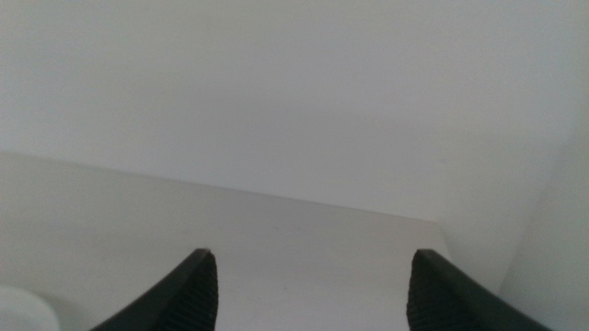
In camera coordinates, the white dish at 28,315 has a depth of 403 millimetres.
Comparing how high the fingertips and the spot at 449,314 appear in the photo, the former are higher.
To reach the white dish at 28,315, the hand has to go left.
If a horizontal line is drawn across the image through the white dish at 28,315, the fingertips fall above it.
